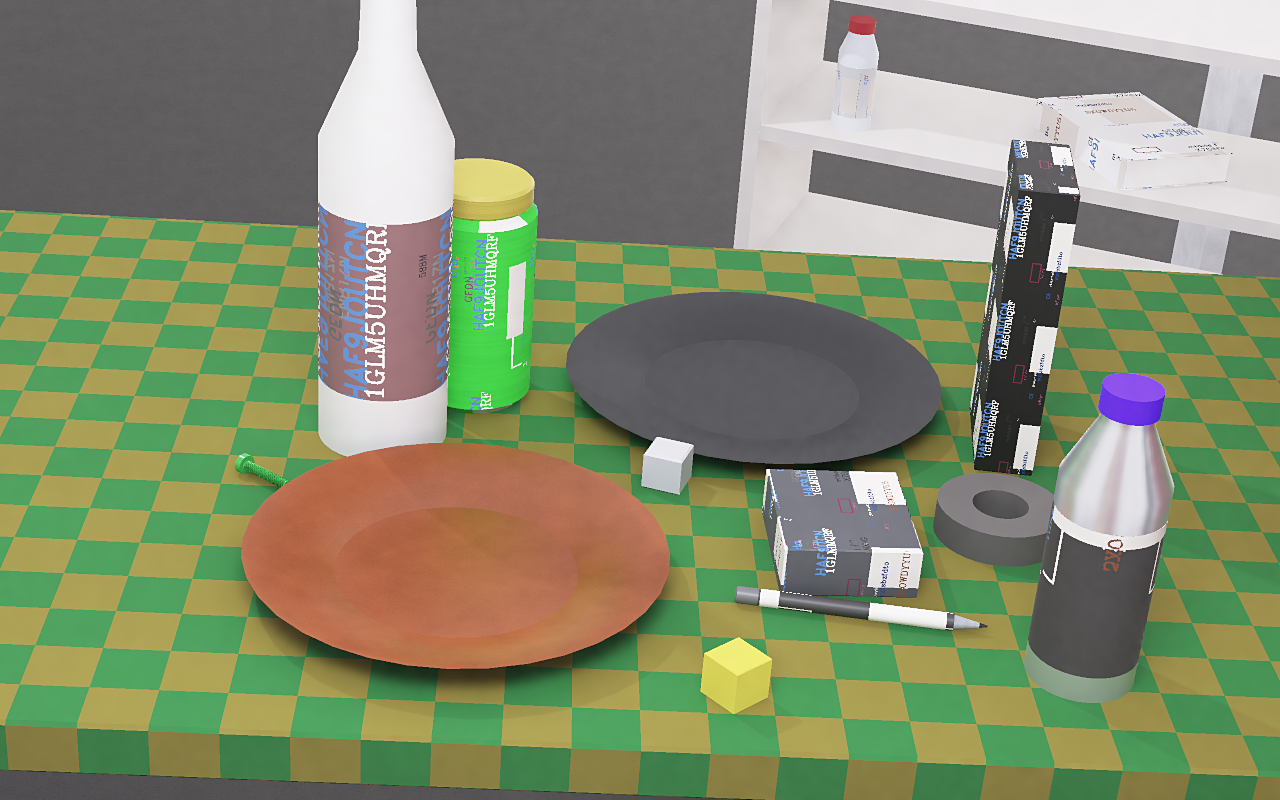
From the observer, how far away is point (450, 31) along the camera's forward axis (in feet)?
15.962

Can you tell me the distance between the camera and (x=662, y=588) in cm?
112.1

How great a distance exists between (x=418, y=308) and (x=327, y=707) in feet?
0.879

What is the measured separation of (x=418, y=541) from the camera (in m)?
1.174

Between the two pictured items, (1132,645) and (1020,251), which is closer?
(1132,645)

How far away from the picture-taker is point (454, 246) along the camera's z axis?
1.260 m

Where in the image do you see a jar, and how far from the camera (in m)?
(491, 285), 1.271 m

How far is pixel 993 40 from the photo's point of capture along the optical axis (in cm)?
507.6

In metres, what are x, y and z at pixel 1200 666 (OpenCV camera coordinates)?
(0.292, 0.139, 1.124)

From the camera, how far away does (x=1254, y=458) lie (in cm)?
133.3

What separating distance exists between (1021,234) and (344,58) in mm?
3594

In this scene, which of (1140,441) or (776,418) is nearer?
(1140,441)

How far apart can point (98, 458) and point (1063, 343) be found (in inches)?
25.29

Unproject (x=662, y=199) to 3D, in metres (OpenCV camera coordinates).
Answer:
(0.042, -0.378, 4.069)

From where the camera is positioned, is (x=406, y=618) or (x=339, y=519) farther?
(x=339, y=519)

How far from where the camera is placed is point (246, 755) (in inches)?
40.43

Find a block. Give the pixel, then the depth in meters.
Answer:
[667, 465], 1.238 meters

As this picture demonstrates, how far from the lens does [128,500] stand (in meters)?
1.199

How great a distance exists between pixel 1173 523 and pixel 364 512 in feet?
1.532
